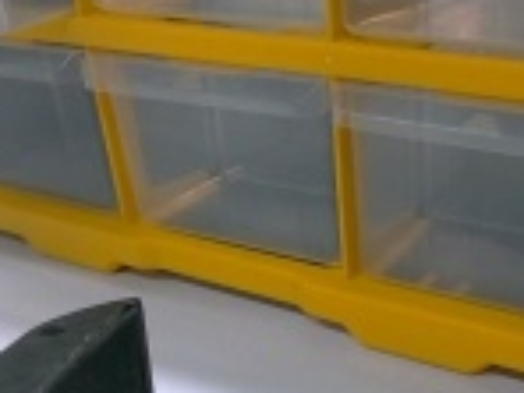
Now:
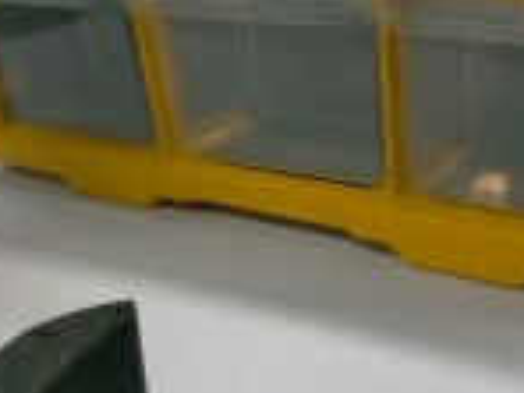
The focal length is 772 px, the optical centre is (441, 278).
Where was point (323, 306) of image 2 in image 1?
[274, 390]
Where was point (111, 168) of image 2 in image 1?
[72, 232]
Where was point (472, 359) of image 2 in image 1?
out of view
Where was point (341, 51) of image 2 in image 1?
[297, 135]
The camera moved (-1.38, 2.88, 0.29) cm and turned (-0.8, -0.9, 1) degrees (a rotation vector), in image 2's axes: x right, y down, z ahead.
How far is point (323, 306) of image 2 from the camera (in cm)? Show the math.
Same point in image 1: (274, 390)
Lens distortion: small
With the camera's turn undone = (274, 390) rotated by (0.8, 0.9, -1) degrees = (289, 381)
Disparity in y = 381 - 306 = 75 px
Pixels from centre = 381 - 278 = 103 px
Depth = (focal length × move down - pixels from centre × move ahead) / disparity = (772 × 2.88 - 103 × 0.29) / 75 = (2223.36 - 29.87) / 75 = 2193.49 / 75 = 29.2 cm
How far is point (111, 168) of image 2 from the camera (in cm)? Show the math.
Same point in image 1: (72, 232)
Lens distortion: small
With the camera's turn undone = (72, 232) rotated by (0.8, 0.9, -1) degrees = (86, 228)
Disparity in y = 228 - 168 = 60 px
Pixels from centre = 228 - 278 = -50 px
Depth = (focal length × move down - pixels from centre × move ahead) / disparity = (772 × 2.88 - (-50) × 0.29) / 60 = (2223.36 - (-14.5)) / 60 = 2237.86 / 60 = 37.3 cm
